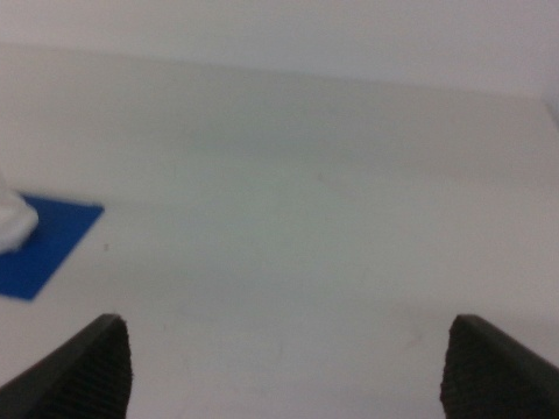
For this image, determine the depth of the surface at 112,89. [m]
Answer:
0.585
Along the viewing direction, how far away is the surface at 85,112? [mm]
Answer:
534
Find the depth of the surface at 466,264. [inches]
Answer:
14.4
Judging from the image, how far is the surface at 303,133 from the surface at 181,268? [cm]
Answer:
21.7
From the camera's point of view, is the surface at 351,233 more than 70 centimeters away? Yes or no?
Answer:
No
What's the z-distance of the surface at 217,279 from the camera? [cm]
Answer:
34.0
